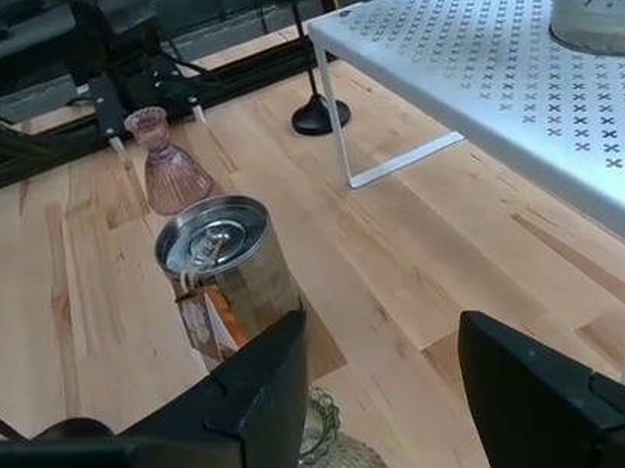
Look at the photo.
the greenish cup located at (340,465) in-plane gripper correction:
left: 14 mm / down: 125 mm
measured depth of the greenish cup located at (340,465):
235 mm
